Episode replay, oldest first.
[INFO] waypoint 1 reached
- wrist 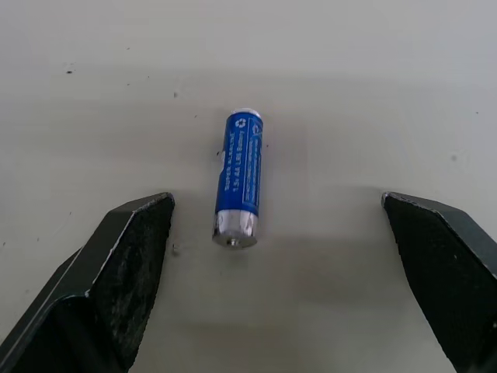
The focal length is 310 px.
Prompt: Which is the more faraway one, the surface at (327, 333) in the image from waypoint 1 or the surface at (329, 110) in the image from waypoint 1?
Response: surface at (329, 110) in the image from waypoint 1

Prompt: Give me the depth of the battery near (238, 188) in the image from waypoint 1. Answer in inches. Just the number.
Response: 3.6

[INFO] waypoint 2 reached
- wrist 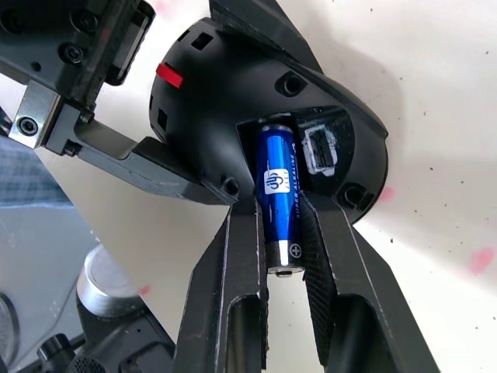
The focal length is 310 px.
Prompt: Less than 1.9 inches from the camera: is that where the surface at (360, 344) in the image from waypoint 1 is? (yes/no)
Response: No.

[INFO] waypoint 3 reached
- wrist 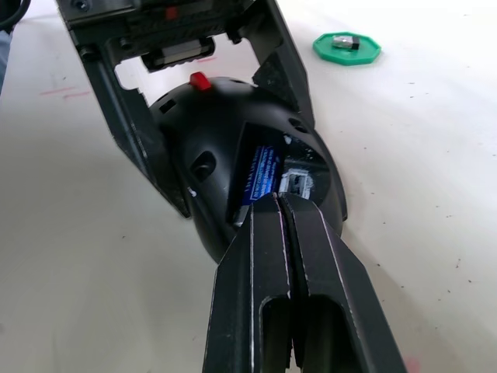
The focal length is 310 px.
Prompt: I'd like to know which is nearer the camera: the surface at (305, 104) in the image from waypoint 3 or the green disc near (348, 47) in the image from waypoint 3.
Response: surface at (305, 104) in the image from waypoint 3

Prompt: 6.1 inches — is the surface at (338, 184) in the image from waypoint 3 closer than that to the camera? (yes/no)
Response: Yes.

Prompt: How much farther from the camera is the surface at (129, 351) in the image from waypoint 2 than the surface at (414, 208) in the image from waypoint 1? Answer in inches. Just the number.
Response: 7.9

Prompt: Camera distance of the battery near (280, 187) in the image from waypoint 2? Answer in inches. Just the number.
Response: 3.8

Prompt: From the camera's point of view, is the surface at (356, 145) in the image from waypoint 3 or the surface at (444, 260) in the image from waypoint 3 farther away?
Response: surface at (356, 145) in the image from waypoint 3

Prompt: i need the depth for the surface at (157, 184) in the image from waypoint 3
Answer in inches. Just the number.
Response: 4.2

